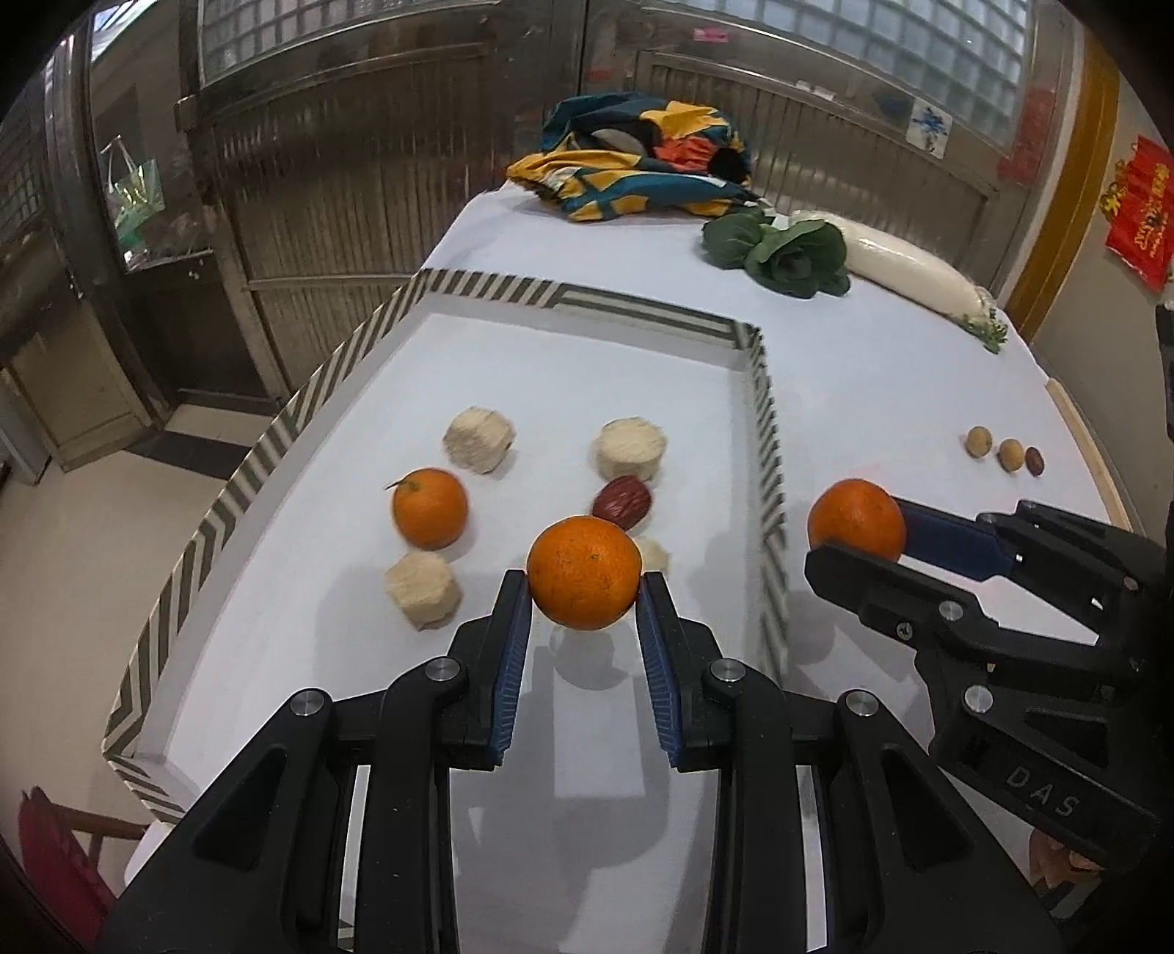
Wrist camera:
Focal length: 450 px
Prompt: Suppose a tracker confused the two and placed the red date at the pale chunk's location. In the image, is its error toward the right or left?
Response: left

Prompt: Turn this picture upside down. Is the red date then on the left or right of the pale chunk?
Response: left

